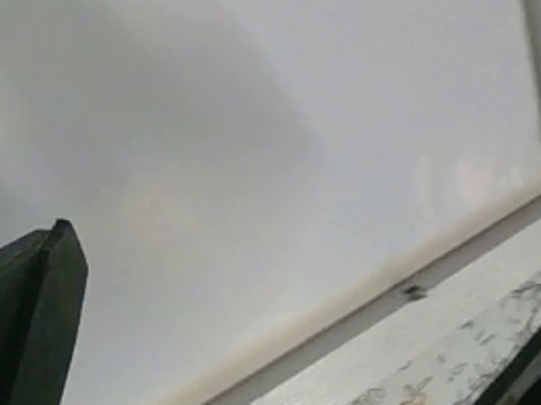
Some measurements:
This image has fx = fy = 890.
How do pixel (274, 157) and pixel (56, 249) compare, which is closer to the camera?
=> pixel (56, 249)
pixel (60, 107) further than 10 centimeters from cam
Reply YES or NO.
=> YES
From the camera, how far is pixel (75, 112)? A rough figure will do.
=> 20 centimeters
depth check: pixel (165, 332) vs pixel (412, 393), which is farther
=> pixel (412, 393)
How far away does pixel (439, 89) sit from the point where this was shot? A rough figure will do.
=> 25 centimeters
